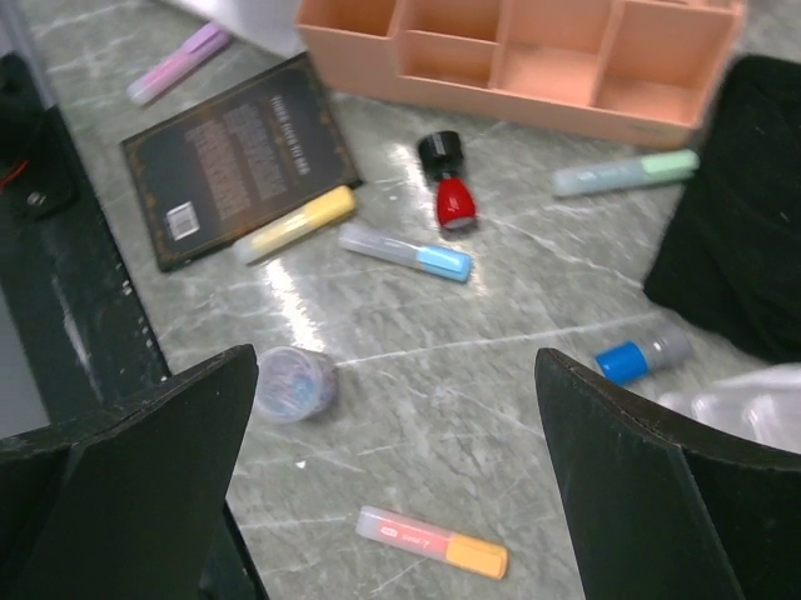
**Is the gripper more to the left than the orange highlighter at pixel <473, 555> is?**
Yep

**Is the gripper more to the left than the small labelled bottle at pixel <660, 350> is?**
Yep

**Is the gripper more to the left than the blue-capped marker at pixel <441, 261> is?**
Yep

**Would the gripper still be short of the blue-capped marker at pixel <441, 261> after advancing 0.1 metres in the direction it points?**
Yep

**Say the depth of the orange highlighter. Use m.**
About 0.37 metres

